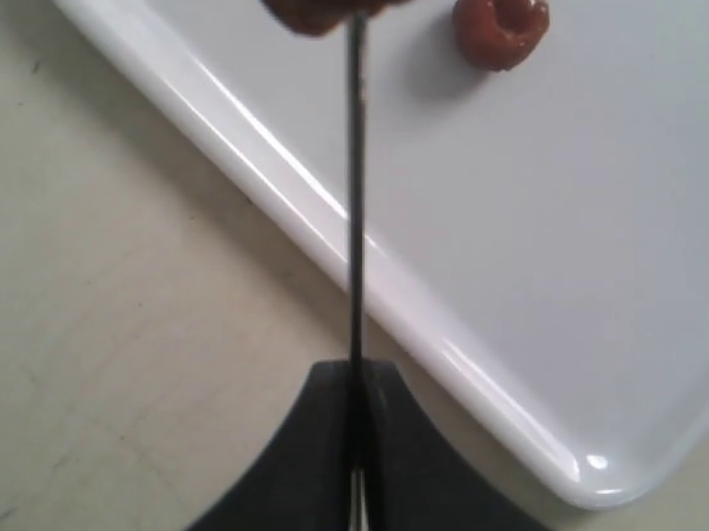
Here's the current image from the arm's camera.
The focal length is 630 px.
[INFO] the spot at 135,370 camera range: 17.8 cm
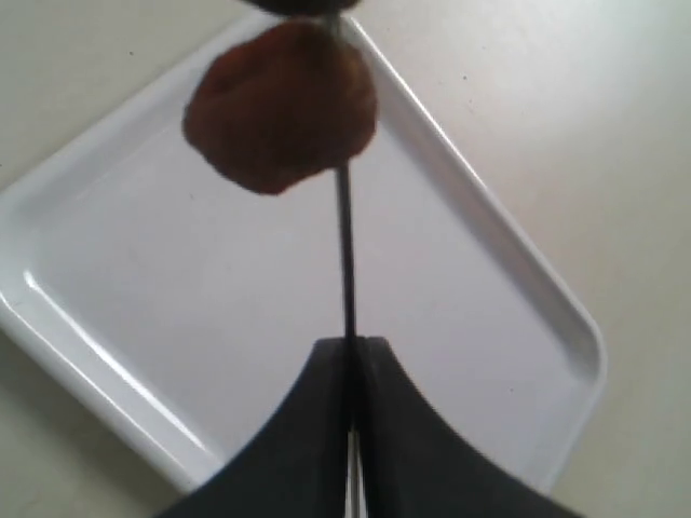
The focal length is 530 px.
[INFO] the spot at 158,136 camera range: 21.6 cm
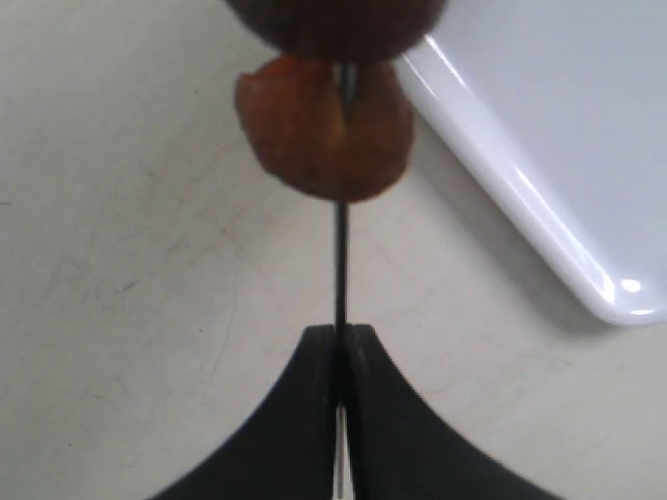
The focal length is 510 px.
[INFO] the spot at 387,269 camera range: 18.4 cm
